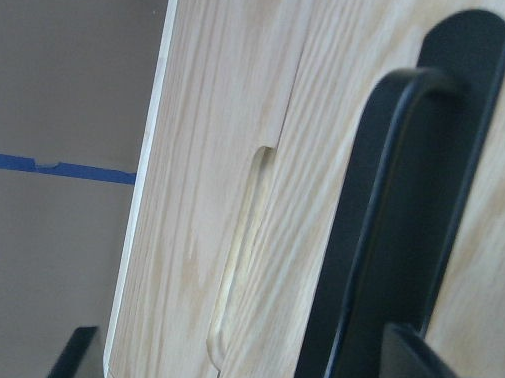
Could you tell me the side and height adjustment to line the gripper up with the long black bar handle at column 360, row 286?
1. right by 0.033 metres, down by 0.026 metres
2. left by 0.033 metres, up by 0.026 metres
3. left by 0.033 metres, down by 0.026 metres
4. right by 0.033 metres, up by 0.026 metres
4
